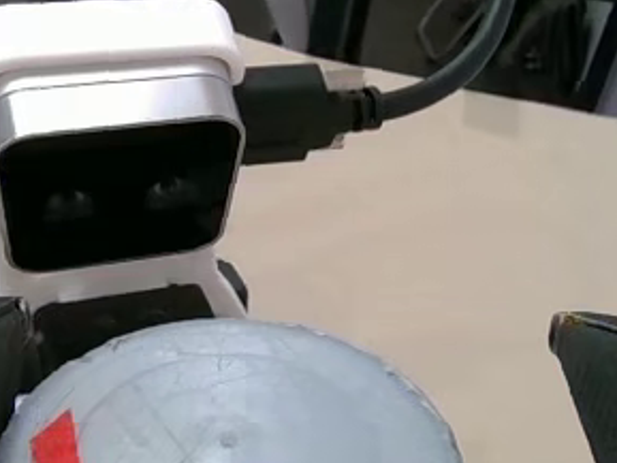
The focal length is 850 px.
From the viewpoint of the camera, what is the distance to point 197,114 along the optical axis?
13.6 cm

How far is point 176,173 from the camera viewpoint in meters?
0.145

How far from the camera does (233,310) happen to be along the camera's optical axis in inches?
7.29

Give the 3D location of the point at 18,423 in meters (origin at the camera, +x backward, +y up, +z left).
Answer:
(-0.084, -0.020, 0.030)

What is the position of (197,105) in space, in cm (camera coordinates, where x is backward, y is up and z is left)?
(-13.7, 2.1, 1.8)

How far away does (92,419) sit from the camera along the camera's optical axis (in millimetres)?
83

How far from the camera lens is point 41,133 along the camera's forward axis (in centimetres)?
12.6

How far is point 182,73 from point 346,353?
0.064 m

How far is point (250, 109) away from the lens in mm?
169

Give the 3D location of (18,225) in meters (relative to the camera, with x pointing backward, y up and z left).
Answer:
(-0.143, 0.001, 0.051)

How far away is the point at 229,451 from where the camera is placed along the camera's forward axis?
8.0 cm

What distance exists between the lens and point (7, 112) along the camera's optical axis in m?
0.128

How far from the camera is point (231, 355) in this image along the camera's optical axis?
92 mm
